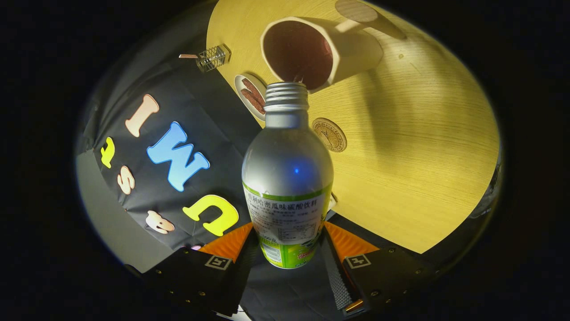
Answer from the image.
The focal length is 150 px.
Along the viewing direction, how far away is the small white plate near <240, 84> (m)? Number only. 0.405
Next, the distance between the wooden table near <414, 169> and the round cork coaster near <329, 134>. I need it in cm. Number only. 21.7
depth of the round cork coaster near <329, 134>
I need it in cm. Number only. 33.9
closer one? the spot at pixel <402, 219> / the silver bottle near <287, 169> silver bottle near <287, 169>
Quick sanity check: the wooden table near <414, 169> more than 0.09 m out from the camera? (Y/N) Y
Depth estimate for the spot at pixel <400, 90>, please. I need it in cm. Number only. 12.6
